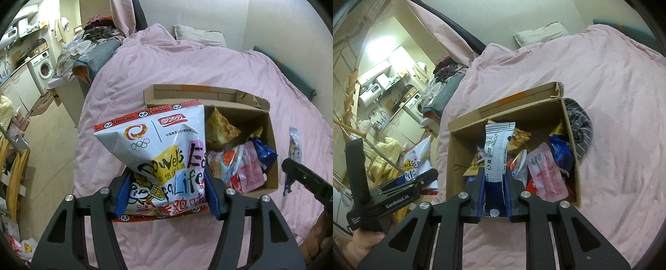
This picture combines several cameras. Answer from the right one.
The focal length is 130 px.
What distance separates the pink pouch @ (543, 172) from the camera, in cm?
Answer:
21.6
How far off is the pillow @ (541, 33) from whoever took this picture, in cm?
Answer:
97.3
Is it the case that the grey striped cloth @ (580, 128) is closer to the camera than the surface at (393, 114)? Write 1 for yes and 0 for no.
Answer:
1
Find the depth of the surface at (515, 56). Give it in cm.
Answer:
80.9
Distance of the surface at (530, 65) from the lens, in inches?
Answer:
27.5
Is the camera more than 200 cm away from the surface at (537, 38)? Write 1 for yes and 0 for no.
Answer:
0
